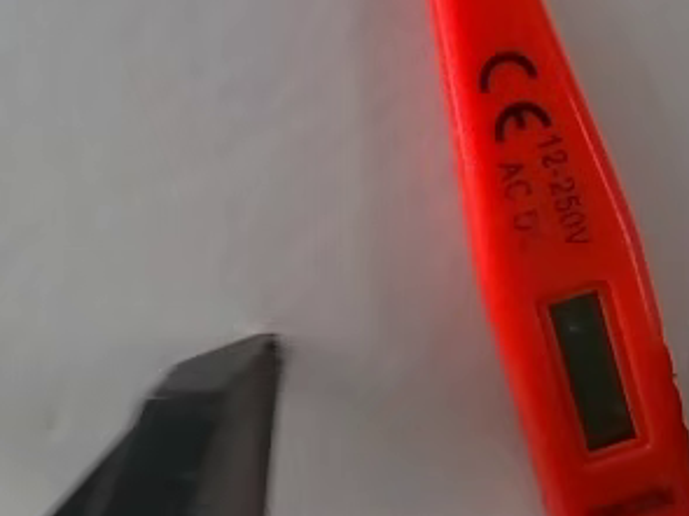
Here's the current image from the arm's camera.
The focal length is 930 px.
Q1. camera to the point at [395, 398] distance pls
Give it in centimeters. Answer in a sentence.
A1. The point at [395, 398] sits 10.8 centimetres from the camera.

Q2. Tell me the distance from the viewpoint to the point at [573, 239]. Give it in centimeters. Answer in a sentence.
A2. The point at [573, 239] lies at roughly 9.0 centimetres from the camera.

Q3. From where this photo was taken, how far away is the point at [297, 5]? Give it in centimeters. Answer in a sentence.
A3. Seen from the camera, the point at [297, 5] lies at a depth of 9.7 centimetres.

